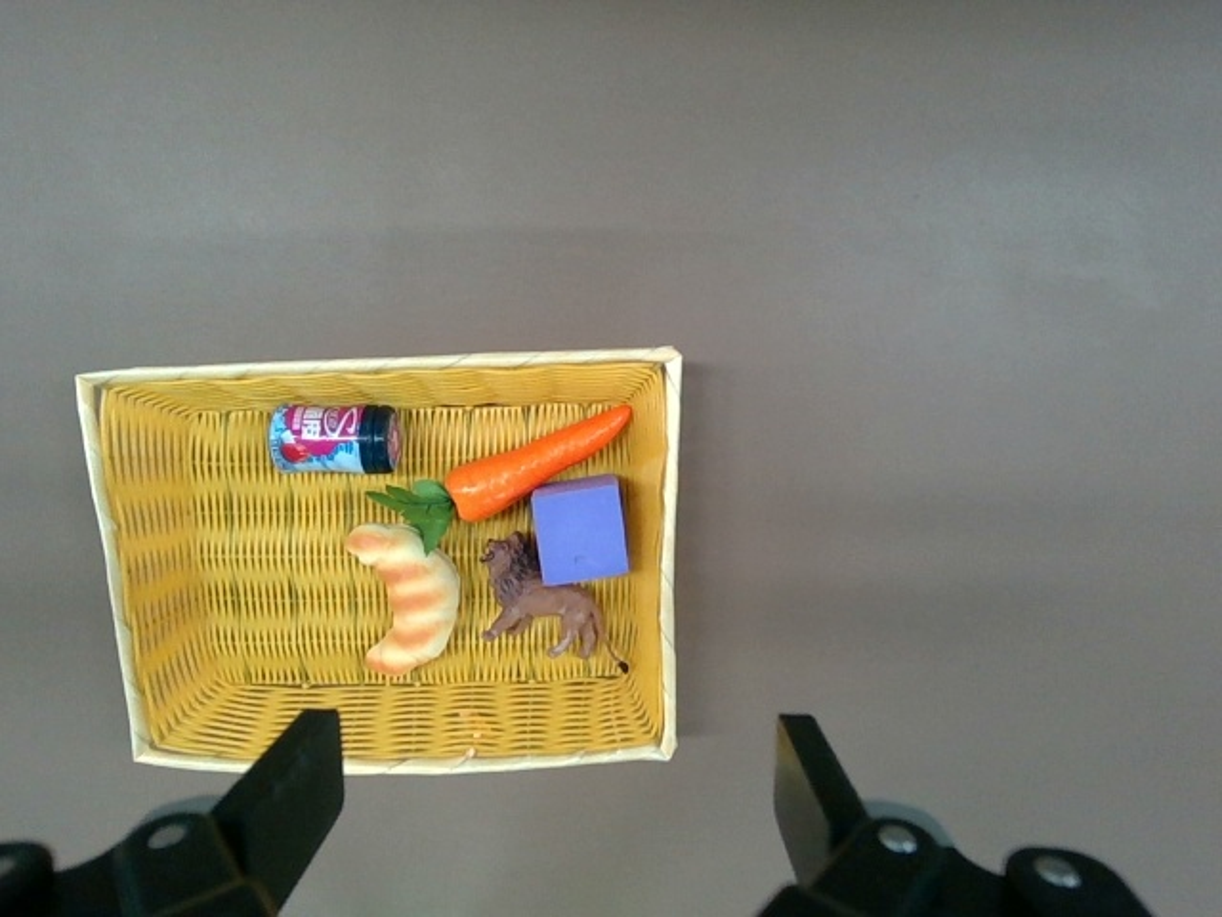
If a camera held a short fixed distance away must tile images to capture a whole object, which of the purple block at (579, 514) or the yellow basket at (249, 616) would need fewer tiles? the purple block
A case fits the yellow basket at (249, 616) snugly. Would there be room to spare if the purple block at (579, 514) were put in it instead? yes
